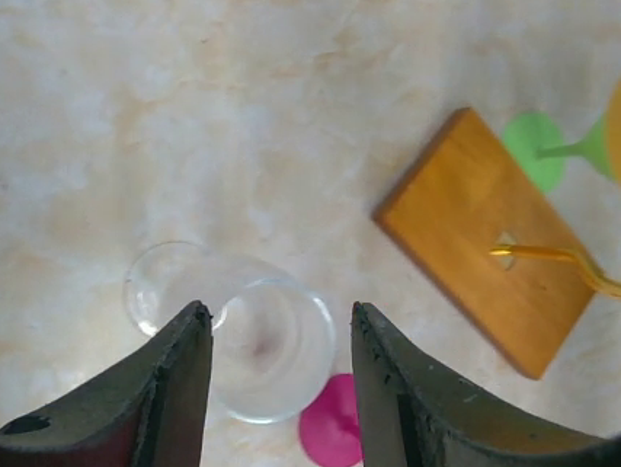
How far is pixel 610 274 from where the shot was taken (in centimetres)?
55.5

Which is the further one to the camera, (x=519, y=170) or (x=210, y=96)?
(x=519, y=170)

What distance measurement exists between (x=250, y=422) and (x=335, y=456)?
0.079m

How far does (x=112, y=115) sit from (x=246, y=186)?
10.1 cm

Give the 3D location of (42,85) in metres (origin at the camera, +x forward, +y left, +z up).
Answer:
(0.342, 0.165, 0.092)

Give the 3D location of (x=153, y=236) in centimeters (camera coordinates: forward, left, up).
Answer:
(37.3, 10.5, -0.2)

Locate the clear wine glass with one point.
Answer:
(272, 361)

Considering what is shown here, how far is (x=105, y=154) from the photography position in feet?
1.177

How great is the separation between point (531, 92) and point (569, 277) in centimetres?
16.4

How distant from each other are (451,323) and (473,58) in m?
0.220

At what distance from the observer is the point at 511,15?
0.496m

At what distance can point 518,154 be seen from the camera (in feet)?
1.635

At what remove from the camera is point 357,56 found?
434 mm

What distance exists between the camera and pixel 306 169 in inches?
16.46

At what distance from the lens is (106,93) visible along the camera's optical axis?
0.358 metres

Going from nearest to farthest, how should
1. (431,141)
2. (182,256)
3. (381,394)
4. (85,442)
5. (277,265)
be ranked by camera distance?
(85,442), (381,394), (182,256), (277,265), (431,141)

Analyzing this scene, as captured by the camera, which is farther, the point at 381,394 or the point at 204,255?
the point at 204,255

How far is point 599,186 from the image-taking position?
546 mm
